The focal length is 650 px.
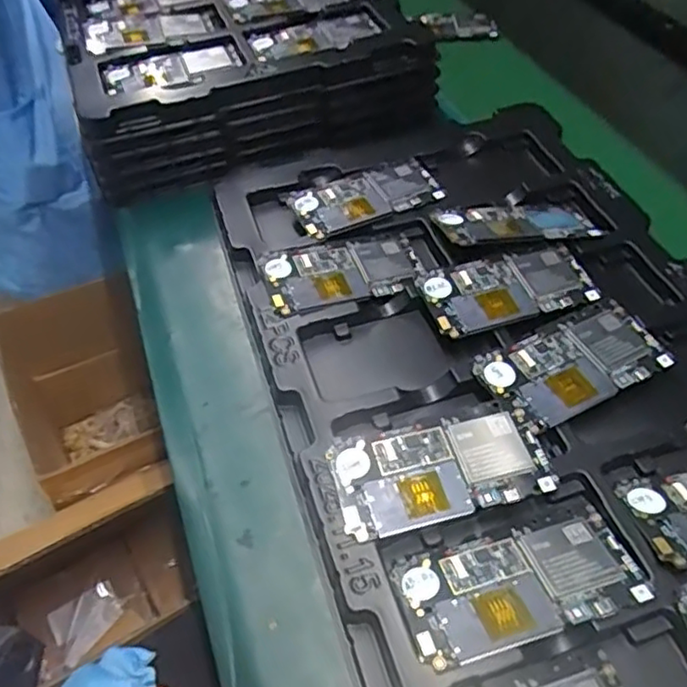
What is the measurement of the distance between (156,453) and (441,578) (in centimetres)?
62.0

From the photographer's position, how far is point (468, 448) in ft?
1.287

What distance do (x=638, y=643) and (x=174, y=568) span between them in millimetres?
693

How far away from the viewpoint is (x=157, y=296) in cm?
51.8

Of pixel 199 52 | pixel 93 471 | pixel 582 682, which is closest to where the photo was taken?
pixel 582 682

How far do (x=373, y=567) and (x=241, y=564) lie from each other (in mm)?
85

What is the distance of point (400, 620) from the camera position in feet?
1.100

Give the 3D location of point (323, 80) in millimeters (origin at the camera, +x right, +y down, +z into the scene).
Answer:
(-19, -244, 600)

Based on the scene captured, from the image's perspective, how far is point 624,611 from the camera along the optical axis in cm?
33.0

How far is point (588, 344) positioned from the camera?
447 mm

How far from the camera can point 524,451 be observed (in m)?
0.390

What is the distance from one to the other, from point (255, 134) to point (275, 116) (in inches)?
0.98

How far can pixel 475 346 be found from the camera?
449 mm

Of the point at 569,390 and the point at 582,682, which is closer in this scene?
the point at 582,682

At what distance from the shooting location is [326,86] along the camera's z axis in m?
0.604

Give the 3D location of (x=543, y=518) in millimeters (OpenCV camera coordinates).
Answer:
(116, 101, 376)

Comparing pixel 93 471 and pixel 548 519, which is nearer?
pixel 548 519

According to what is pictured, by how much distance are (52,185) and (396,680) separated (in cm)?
101.7

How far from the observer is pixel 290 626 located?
35.6 cm

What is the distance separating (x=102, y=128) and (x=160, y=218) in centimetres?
8.7

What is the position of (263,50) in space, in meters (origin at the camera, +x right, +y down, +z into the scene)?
(-0.078, -0.286, 0.634)

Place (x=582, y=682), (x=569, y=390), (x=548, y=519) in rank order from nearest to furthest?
(x=582, y=682)
(x=548, y=519)
(x=569, y=390)
